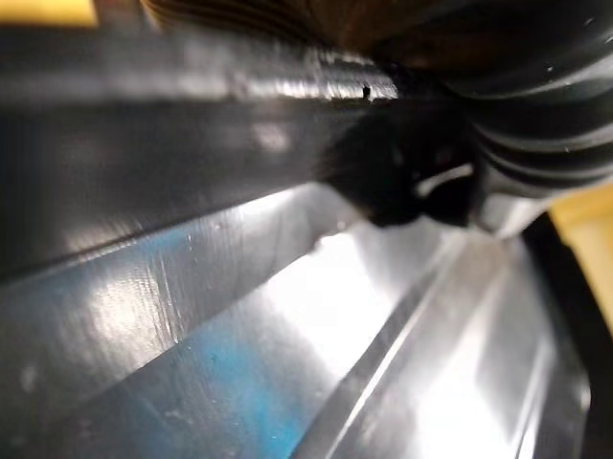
**Work out how far pixel (186, 417) is from the camera's viewpoint. Reply in plain English.**
5.3 centimetres, roughly.

**Find the distance between pixel (98, 436) and the camera. Reply in plain English.**
That's 4.6 centimetres.

**Depth estimate for pixel (206, 263), please. Reply in plain English.**
About 6.2 centimetres.

**whats closer to the camera pixel (67, 19) or pixel (536, 46)
Reply in plain English.**
That's pixel (536, 46).

**Is pixel (107, 59) more distant from the camera than 6 centimetres? Answer yes or no.**
No

**Depth reading at pixel (91, 370)? Reply in plain English.**
The camera is 4.8 centimetres from pixel (91, 370).

